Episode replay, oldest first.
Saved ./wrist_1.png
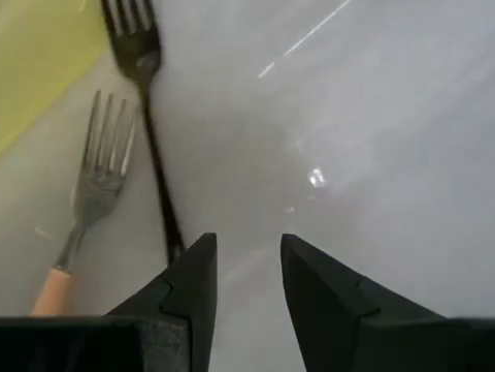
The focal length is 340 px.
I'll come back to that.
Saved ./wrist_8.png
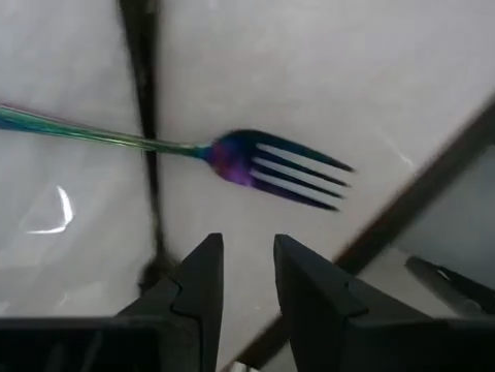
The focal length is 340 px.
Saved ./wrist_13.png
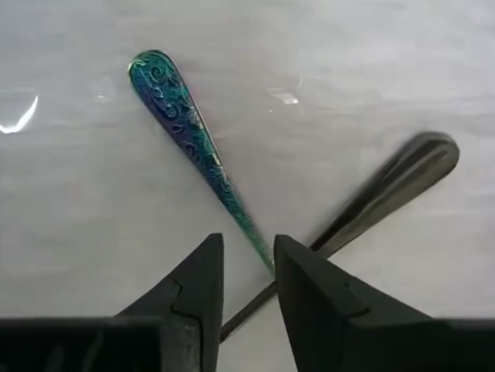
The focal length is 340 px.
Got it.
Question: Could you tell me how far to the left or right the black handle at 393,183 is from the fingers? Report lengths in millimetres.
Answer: 59 millimetres right

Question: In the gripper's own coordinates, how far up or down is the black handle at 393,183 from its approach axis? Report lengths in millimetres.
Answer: 12 millimetres up

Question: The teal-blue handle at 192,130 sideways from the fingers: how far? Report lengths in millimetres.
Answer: 20 millimetres left

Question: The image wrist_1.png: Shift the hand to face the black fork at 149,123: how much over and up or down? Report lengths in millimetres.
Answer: 47 millimetres left; 28 millimetres up

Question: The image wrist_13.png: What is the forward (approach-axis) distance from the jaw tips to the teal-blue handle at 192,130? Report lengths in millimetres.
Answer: 27 millimetres

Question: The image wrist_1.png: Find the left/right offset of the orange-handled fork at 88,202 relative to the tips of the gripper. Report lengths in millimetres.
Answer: 80 millimetres left

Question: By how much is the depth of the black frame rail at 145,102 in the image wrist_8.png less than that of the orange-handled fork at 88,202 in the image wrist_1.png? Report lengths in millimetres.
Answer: 53 millimetres

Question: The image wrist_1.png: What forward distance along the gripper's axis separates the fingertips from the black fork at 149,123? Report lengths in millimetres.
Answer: 79 millimetres

